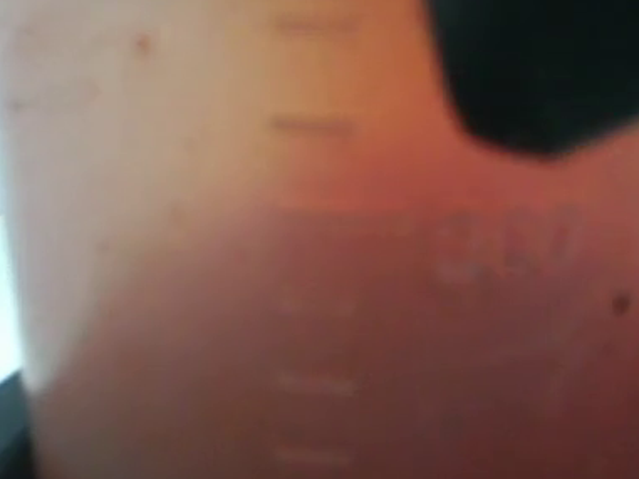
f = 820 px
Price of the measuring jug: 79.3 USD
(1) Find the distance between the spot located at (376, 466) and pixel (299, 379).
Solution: approximately 0.4 inches
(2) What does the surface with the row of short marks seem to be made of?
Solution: Probably translucent plastic
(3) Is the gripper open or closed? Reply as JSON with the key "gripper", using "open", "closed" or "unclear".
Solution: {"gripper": "unclear"}
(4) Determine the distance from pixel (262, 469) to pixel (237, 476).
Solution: approximately 0.1 inches
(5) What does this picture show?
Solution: A blurry close-up of a pale surface with a row of short graduation-like marks, tinted orange and dark red, with a dark shape at the upper right.
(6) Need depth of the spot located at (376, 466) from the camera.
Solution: approximately 2.9 inches
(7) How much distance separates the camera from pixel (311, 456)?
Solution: approximately 2.9 inches
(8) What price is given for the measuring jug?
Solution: 79.3 USD
